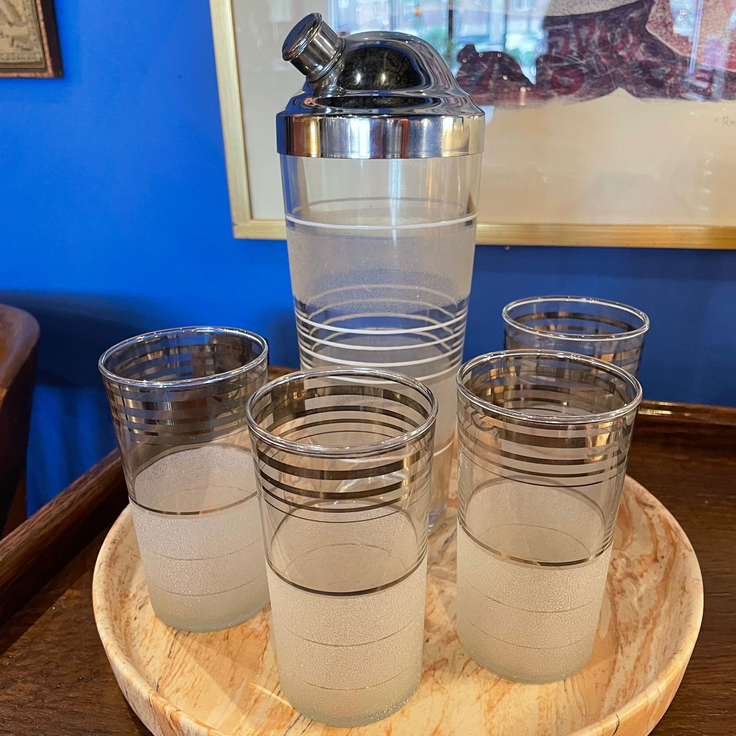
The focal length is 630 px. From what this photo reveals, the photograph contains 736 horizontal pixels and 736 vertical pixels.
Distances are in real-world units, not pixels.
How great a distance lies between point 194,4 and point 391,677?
641 mm

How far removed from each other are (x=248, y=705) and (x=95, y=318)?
61cm

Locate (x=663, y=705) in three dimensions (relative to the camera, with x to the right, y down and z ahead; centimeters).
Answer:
(15, 18, 33)

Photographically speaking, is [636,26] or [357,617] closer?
[357,617]

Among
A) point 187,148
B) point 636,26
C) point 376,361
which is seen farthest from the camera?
point 187,148

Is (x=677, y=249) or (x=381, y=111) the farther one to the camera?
(x=677, y=249)

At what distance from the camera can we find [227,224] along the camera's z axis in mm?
726

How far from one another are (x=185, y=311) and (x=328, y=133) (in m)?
0.46

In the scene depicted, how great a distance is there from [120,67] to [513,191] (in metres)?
0.44

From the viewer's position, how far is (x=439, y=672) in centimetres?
36

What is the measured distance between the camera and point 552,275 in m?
0.66

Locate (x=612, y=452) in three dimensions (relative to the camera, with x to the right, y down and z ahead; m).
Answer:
(0.12, 0.04, 0.32)

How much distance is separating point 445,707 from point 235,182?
0.55 meters

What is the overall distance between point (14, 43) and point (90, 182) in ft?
0.51

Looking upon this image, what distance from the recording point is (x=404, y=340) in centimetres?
45

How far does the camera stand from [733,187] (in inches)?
22.9

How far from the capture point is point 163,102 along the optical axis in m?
0.69

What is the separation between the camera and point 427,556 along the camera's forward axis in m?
0.40

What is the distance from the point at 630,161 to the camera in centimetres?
59

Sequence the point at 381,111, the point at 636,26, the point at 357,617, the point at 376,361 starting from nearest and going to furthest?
the point at 357,617
the point at 381,111
the point at 376,361
the point at 636,26

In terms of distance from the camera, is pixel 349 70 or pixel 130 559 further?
pixel 130 559

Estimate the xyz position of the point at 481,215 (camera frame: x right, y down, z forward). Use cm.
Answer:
(11, -15, 64)

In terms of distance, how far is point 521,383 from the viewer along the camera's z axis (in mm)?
389
